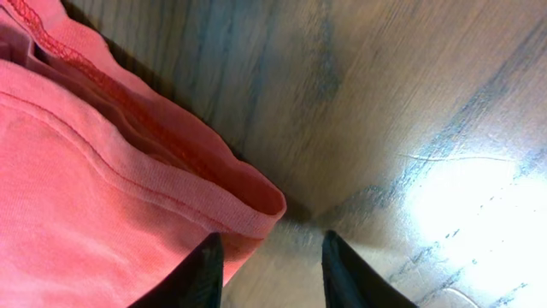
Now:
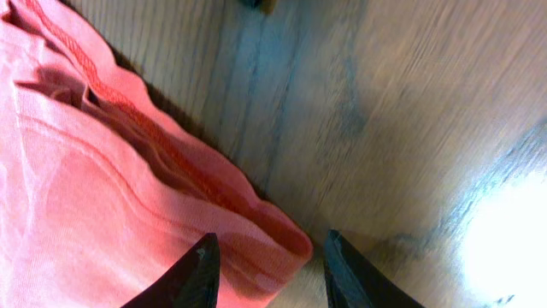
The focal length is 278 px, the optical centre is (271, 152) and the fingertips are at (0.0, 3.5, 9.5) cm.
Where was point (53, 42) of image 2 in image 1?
out of view
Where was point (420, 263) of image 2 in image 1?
[386, 210]
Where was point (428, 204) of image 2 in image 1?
[394, 158]
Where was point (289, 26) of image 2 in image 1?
out of view
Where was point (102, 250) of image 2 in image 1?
[67, 221]
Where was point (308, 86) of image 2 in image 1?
[286, 47]
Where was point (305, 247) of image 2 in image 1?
[280, 204]
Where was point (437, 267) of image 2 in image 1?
[399, 212]
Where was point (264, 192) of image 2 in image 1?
[241, 153]
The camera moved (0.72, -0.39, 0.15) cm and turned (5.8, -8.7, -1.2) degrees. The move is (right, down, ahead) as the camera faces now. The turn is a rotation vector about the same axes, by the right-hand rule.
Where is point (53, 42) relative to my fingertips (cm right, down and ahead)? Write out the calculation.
In image 1: out of view, so can't triangulate
Depth ≈ 13.4 cm
Right of the camera = (x − centre x) × depth / focal length = (53 − 271) × 13.4 / 278 = -10.5 cm
Down from the camera = (y − centre y) × depth / focal length = (42 − 152) × 13.4 / 278 = -5.3 cm
From the fingertips = (right, down, depth) − fingertips = (-10.5, -5.3, 13.4) − (0.0, 3.5, 9.5) = (-10.5, -8.8, 3.9) cm
Between the fingers? no
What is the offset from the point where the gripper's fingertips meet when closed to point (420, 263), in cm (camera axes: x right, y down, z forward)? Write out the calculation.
In image 1: (386, 210)
Lens distortion: small
With the camera's turn undone = (386, 210) rotated by (-5.8, 8.7, 1.2) degrees = (442, 249)
Disparity in x = 442 − 420 = 22 px
Pixels from centre = 442 − 271 = 171 px
Depth = (focal length × move right − pixels from centre × move ahead) / disparity = (278 × 0.72 − 171 × 0.15) / 22 = (200.16 − 25.65) / 22 = 174.51 / 22 = 7.9 cm
Right of the camera = (x − centre x) × depth / focal length = (420 − 271) × 7.9 / 278 = 4.2 cm
Down from the camera = (y − centre y) × depth / focal length = (263 − 152) × 7.9 / 278 = 3.2 cm
From the fingertips = (right, down, depth) − fingertips = (4.2, 3.2, 7.9) − (0.0, 3.5, 9.5) = (4.2, -0.3, -1.6) cm
Between the fingers? maybe
